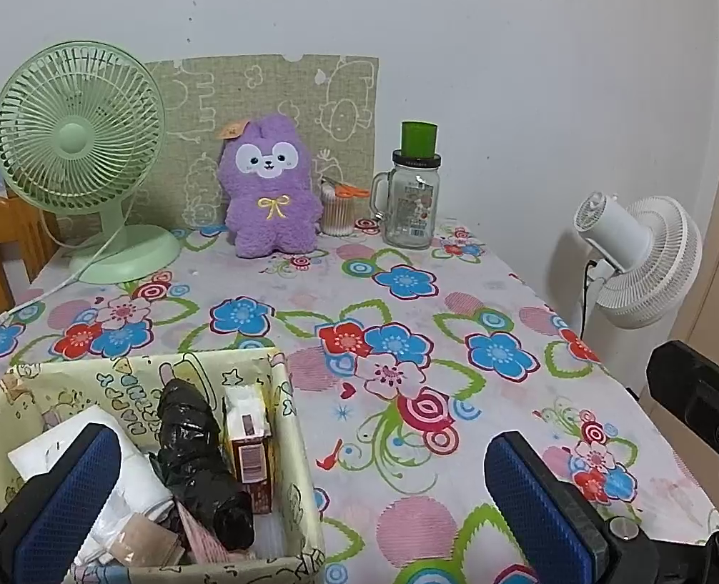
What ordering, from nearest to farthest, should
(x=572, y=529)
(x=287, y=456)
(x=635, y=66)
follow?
(x=572, y=529), (x=287, y=456), (x=635, y=66)

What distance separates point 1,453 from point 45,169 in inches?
13.68

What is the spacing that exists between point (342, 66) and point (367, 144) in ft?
0.46

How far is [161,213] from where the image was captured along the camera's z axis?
0.68m

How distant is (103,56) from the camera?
37.1 cm

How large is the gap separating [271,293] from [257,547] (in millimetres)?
339

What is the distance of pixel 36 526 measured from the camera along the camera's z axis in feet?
0.18

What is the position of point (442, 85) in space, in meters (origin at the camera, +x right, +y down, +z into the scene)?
(0.154, -0.357, 0.698)

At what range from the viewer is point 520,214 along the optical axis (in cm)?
86.5

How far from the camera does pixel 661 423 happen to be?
47.30 inches

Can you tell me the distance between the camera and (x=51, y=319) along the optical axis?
0.44m

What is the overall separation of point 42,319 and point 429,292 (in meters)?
0.49

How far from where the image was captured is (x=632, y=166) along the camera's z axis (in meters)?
0.88

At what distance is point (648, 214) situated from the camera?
0.77 metres

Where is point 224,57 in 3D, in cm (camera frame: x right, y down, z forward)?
(-19.9, -36.7, 59.0)

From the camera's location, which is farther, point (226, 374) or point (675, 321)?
point (675, 321)

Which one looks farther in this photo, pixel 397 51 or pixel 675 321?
pixel 675 321
